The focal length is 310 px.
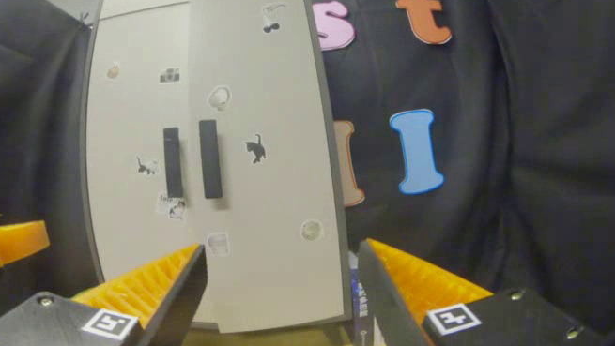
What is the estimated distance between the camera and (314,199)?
21.15 inches

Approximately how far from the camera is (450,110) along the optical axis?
3.167ft

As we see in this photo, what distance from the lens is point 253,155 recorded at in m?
0.50

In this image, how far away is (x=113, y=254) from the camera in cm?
49.6

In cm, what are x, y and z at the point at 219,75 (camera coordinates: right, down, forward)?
(-15.3, -18.9, 48.0)

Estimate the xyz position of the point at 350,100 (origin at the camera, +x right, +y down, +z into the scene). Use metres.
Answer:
(0.148, -0.270, 0.977)

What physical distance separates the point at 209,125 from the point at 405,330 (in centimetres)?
43.0

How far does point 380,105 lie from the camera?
97.5 centimetres

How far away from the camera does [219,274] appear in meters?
0.47

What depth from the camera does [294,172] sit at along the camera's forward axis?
20.72 inches

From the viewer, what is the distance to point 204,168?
445mm

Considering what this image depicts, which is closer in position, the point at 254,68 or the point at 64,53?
the point at 254,68

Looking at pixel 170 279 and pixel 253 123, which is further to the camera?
pixel 253 123

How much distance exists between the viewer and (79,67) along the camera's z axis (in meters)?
0.88

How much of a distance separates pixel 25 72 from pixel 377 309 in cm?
118.8

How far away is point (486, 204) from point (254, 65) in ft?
3.25

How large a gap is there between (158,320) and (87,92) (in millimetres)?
622

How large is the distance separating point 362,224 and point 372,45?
2.326ft

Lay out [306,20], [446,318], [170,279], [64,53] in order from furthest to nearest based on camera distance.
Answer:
[64,53], [306,20], [170,279], [446,318]

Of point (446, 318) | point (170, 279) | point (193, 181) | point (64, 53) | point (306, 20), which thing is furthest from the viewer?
point (64, 53)

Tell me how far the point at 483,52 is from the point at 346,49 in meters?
0.55

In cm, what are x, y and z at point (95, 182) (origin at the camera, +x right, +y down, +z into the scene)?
(-41.2, 4.1, 48.9)

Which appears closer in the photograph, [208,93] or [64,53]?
[208,93]
